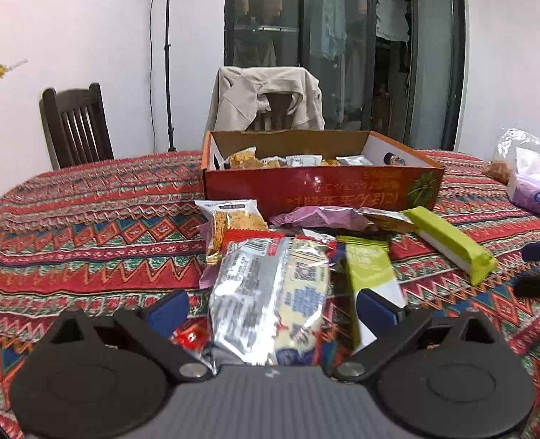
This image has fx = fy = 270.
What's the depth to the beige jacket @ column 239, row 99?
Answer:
Approximately 1.124 metres
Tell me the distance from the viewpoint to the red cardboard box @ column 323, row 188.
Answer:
Approximately 0.294 metres
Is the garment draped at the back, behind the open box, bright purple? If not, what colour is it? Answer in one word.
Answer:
Beige
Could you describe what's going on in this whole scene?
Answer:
A pair of black gripper fingers reaches over a table covered with a striped, floral cloth, with a shiny silvery packet just ahead of them. Other packets, some of them green, lie around it, and an open box with more items inside sits farther back. Behind the table are a dark wooden chair, a draped garment and glass doors.
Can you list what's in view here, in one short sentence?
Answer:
There's a patterned tablecloth, an open red box, several shiny and green packets, a dark chair, a pale draped garment, glass doors and black gripper fingers.
